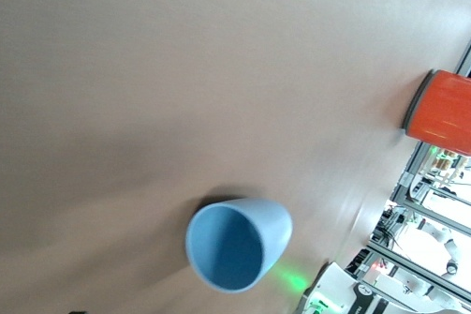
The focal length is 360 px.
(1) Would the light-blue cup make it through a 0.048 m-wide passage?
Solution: No
